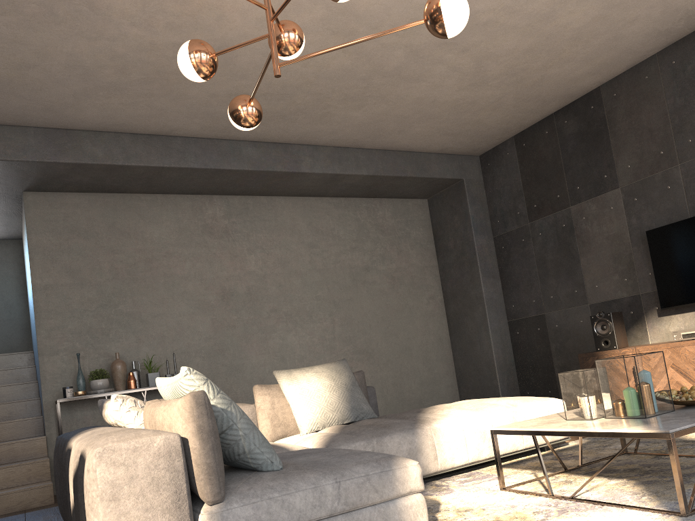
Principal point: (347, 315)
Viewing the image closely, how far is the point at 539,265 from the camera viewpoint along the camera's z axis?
21.6 ft

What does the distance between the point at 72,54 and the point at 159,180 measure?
5.74 feet

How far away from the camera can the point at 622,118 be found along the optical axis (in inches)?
219

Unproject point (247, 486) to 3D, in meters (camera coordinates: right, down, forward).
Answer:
(-0.33, 0.57, 1.98)

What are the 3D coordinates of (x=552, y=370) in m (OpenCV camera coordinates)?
(2.24, 0.60, 6.53)

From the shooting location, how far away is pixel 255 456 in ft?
6.91

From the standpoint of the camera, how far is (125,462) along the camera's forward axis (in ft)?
5.71

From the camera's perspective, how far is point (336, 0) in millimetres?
2914

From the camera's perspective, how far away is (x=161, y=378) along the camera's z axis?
245 cm

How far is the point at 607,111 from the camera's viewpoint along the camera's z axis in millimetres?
5698

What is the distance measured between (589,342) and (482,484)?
3.57m

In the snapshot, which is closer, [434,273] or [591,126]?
[591,126]

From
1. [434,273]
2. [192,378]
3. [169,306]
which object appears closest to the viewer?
[192,378]

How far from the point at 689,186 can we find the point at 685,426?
12.1ft

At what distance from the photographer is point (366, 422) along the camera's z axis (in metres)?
3.53

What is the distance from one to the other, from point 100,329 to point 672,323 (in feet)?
17.1

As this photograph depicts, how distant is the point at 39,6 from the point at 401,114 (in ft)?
10.6

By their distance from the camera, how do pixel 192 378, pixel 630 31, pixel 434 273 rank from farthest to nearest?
pixel 434 273
pixel 630 31
pixel 192 378

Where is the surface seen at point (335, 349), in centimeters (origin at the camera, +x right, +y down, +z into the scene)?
(-13, 38, 677)

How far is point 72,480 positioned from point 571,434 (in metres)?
1.94

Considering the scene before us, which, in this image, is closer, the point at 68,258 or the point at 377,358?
the point at 68,258

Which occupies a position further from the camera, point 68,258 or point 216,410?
point 68,258

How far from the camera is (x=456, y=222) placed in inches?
287
